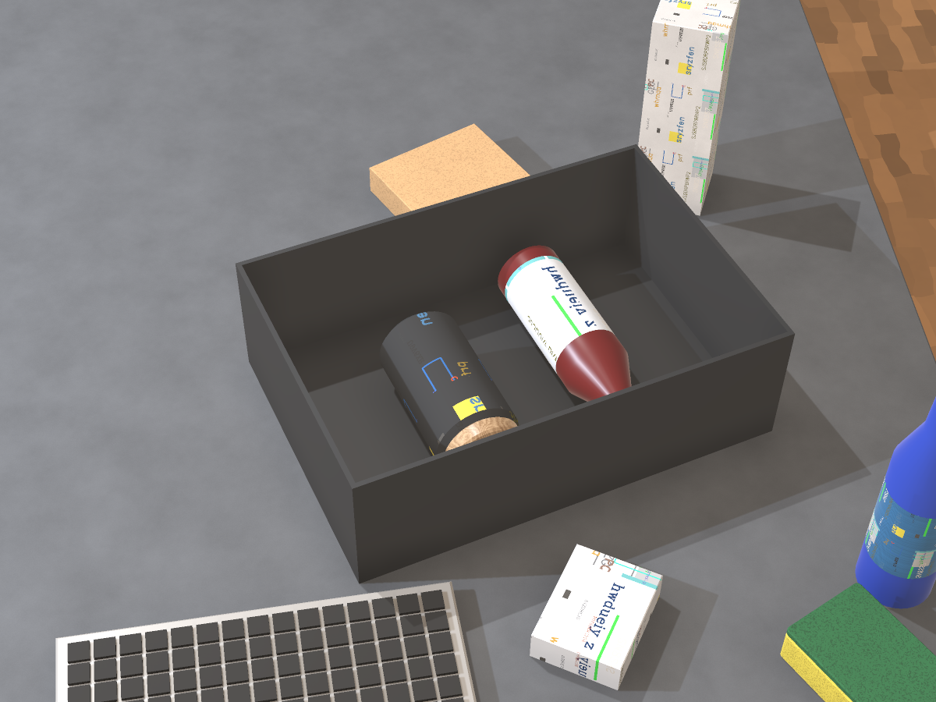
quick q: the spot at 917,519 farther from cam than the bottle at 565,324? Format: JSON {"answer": false}
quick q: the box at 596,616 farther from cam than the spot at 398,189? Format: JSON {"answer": false}
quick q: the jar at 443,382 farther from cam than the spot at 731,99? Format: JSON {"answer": false}
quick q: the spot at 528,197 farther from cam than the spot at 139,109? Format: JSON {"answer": false}
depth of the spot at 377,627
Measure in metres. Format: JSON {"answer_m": 1.16}
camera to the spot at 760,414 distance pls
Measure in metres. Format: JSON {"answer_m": 1.29}
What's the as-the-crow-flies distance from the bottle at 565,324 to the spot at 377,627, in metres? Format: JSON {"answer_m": 0.32}
